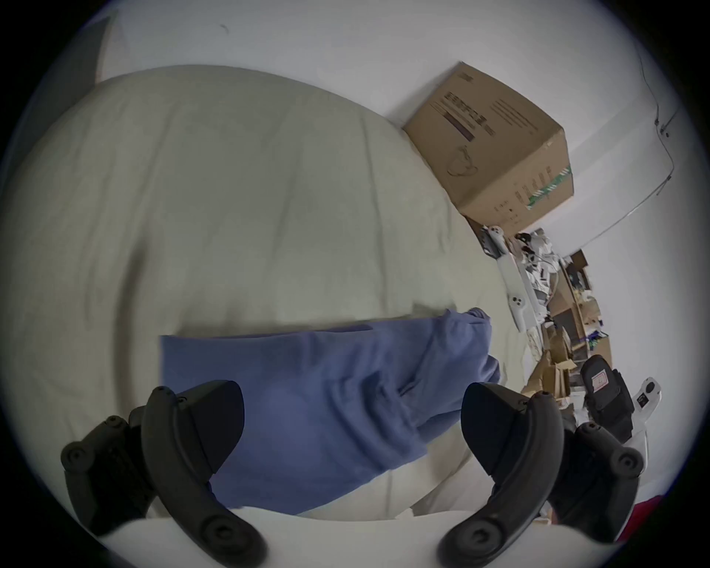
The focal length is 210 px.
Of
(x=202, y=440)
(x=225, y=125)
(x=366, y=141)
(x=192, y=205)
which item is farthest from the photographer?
(x=366, y=141)

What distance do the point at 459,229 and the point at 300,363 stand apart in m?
0.575

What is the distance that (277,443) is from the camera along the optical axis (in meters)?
0.131

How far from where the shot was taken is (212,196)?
7.74 inches

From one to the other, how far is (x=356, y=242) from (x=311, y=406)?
212mm

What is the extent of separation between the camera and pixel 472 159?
0.579 m

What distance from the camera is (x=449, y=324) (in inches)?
10.28

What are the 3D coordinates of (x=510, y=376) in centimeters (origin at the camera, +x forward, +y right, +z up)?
(40.0, 38.8, -22.9)

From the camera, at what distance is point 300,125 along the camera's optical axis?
35.8 centimetres

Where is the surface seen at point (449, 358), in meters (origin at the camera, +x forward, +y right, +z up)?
(0.247, 0.123, -0.096)

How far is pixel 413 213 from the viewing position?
1.390ft

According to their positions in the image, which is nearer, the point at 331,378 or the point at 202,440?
the point at 202,440

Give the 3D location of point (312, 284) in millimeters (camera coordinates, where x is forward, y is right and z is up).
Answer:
(223, -46, 1)

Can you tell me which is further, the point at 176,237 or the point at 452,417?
the point at 452,417

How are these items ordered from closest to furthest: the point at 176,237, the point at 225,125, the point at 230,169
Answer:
the point at 176,237
the point at 230,169
the point at 225,125

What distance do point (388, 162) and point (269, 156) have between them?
0.335 metres

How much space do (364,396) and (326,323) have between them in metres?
0.083

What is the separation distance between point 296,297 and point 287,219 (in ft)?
0.332

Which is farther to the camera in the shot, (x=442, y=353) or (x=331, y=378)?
(x=442, y=353)

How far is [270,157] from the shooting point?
0.889 feet

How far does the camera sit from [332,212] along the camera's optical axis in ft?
0.943

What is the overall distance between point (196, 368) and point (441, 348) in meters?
0.264

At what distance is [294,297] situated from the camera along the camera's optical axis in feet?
0.677
